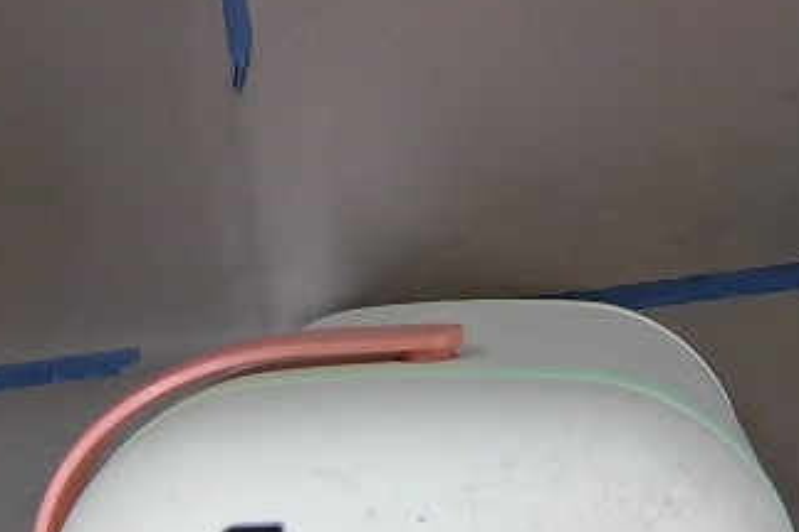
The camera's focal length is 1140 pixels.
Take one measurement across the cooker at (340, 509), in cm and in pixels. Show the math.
Real size: about 19.2 cm
Endpoints: (40, 509), (785, 509)
Apparent size = 785 - 40 = 745 px
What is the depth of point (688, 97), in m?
0.434
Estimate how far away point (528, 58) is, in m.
0.438
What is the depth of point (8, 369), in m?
0.454
